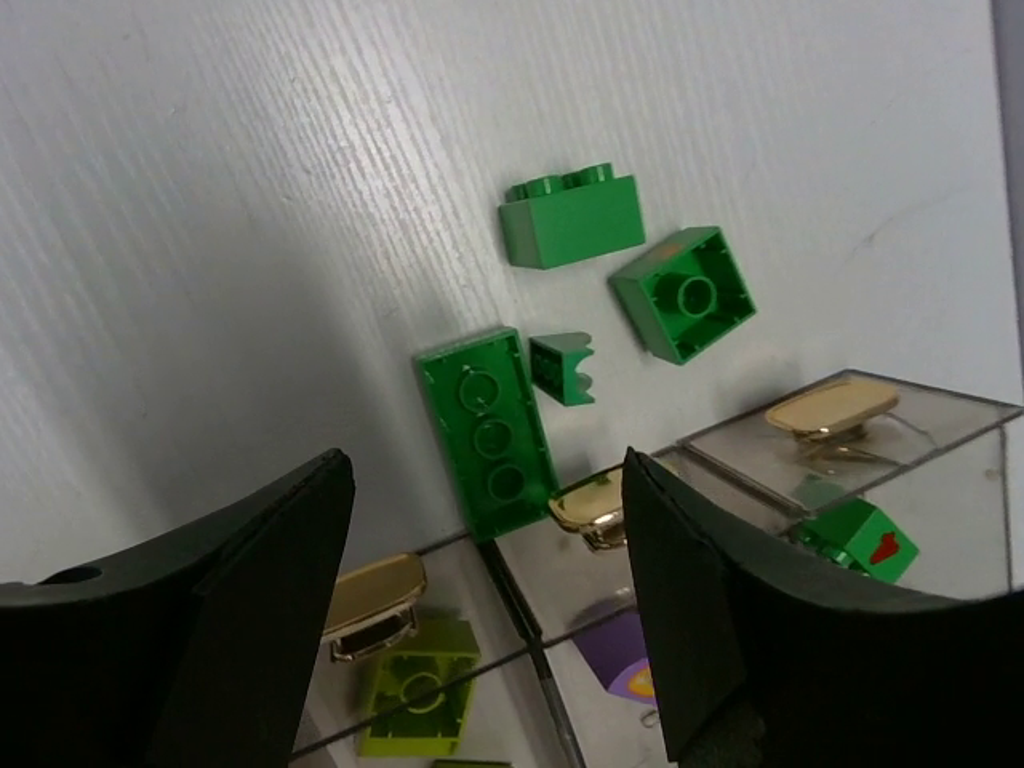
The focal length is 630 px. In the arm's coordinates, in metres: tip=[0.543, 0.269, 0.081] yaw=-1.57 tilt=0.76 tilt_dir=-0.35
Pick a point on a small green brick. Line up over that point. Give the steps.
Small green brick: pixel (556, 352)
Where the gripper would land: (444, 418)
Error right in the picture ≈ 0.029 m
Error up in the picture ≈ 0.021 m
Picture right, in the arm's axes = (cos(yaw), sin(yaw)) = (cos(-1.57), sin(-1.57)) = (0.001, -1.000)
Picture up, in the arm's axes = (-sin(yaw), cos(yaw)) = (1.000, 0.001)
Move = error right · picture right + error up · picture up = 0.029 · (0.001, -1.000) + 0.021 · (1.000, 0.001) = (0.021, -0.029) m
New position = tip + move = (0.543, 0.269) + (0.021, -0.029) = (0.564, 0.240) m
Length of the move = √(0.021² + (-0.029)²) = 0.036 m
Lined up already (within 0.02 m)? 0.036 ≥ 0.02, so no
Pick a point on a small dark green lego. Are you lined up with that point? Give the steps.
Small dark green lego: pixel (684, 296)
Where the gripper would land: (444, 418)
Error right in the picture ≈ 0.076 m
Error up in the picture ≈ 0.037 m
Picture right, in the arm's axes = (cos(yaw), sin(yaw)) = (cos(-1.57), sin(-1.57)) = (0.001, -1.000)
Picture up, in the arm's axes = (-sin(yaw), cos(yaw)) = (1.000, 0.001)
Move = error right · picture right + error up · picture up = 0.076 · (0.001, -1.000) + 0.037 · (1.000, 0.001) = (0.037, -0.076) m
New position = tip + move = (0.543, 0.269) + (0.037, -0.076) = (0.580, 0.193) m
Length of the move = √(0.037² + (-0.076)²) = 0.085 m
Lined up (within 0.02 m)? 0.085 ≥ 0.02, so no
